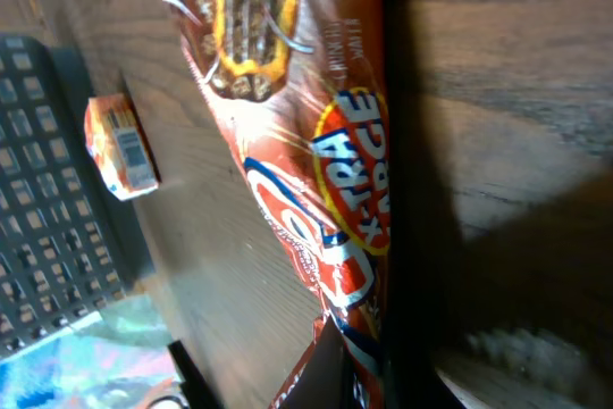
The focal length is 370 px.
Robot self-check: advance 300 millimetres in gripper direction; still short of the wrapper near (x=118, y=151)?
No
Tell me the sideways distance I'd have to cover to line up with the wrapper near (x=118, y=151). Use mm. A rough figure will do. Count right as positive.
-177
